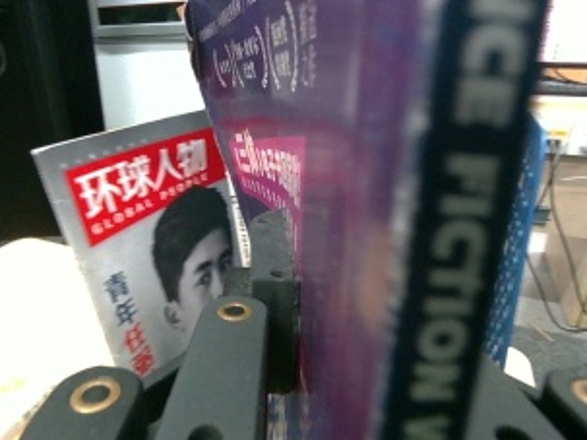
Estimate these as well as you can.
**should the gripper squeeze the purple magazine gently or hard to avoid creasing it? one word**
Gently

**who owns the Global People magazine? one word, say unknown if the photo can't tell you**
Unknown

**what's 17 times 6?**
17 times 6 is 102.

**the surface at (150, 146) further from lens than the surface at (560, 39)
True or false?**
false

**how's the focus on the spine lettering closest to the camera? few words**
Blurry, out of focus

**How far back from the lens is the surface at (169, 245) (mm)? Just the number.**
315

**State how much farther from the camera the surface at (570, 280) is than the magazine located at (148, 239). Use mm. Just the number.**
1222

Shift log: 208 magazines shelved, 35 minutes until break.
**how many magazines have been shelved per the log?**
The log says 208 magazines have been shelved.

